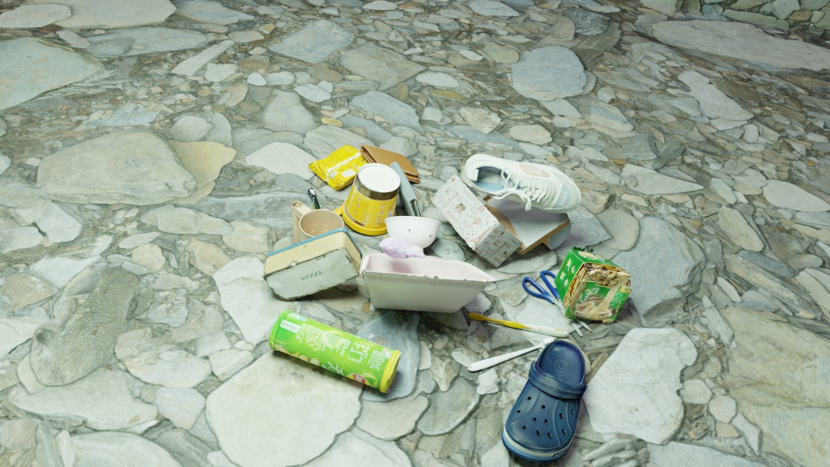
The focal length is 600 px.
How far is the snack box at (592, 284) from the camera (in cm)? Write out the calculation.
Opposite edges: (557, 273), (622, 306)
Physical size across the line of sight ~ 14.4 cm
Size in the image = sqrt((622 - 557)**2 + (306 - 273)**2) = 73 px
Distance = focal length * physical size / size in the image = 600 * 14.4 / 73 = 118.4 cm
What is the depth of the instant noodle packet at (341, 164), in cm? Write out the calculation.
Opposite edges: (353, 146), (323, 181)
Physical size across the line of sight ~ 10.8 cm
Size in the image = sqrt((353 - 323)**2 + (181 - 146)**2) = 46 px
Distance = focal length * physical size / size in the image = 600 * 10.8 / 46 = 140.9 cm
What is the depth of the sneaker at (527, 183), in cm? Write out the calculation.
Opposite edges: (460, 174), (581, 195)
Physical size across the line of sight ~ 24.2 cm
Size in the image = sqrt((581 - 460)**2 + (195 - 174)**2) = 123 px
Distance = focal length * physical size / size in the image = 600 * 24.2 / 123 = 118.0 cm
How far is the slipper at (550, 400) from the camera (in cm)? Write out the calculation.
Opposite edges: (567, 342), (528, 460)
Physical size across the line of sight ~ 20.4 cm
Size in the image = sqrt((567 - 528)**2 + (460 - 342)**2) = 124 px
Distance = focal length * physical size / size in the image = 600 * 20.4 / 124 = 98.7 cm
